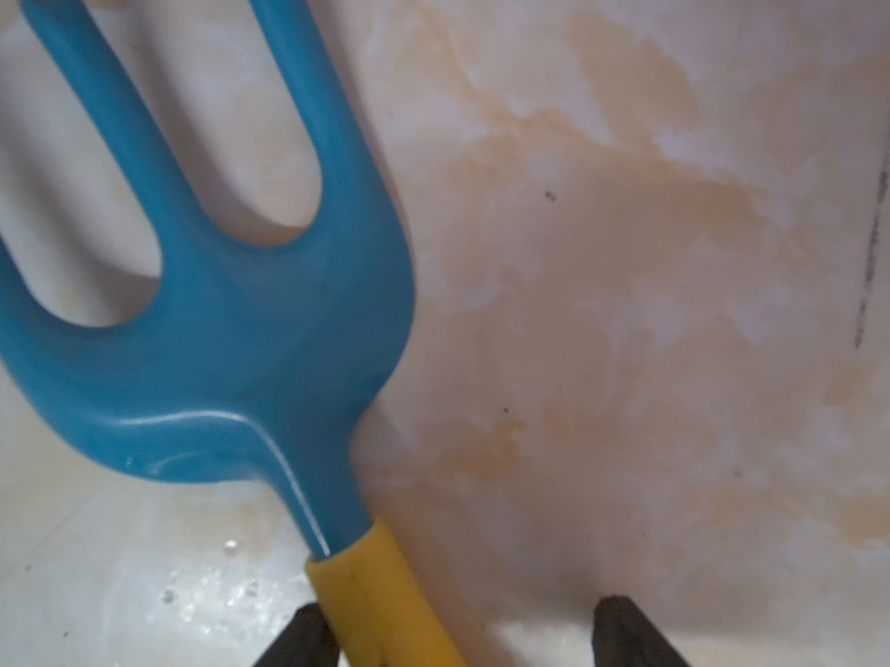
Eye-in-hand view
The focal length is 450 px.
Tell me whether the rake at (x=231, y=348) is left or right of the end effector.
left
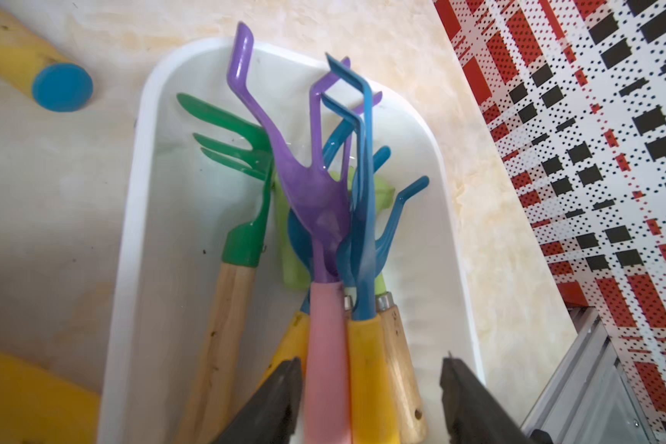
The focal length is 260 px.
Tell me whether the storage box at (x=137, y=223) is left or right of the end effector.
left
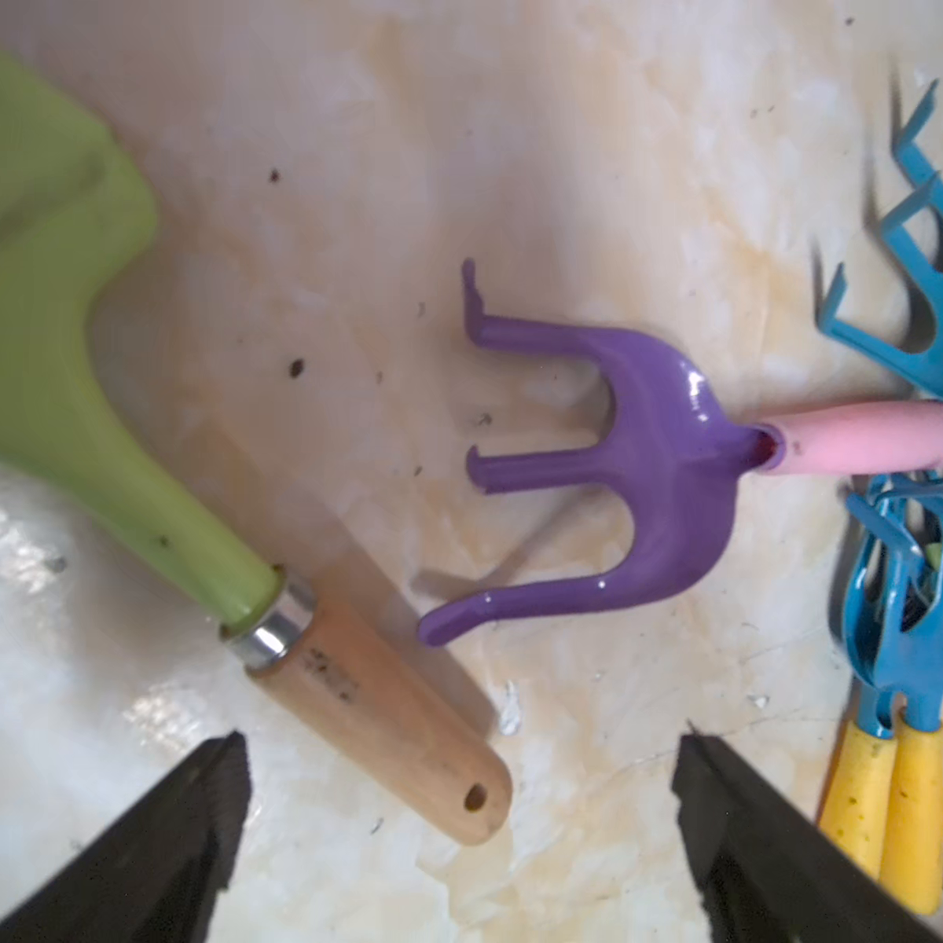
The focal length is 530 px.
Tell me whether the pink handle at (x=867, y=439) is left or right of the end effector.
right
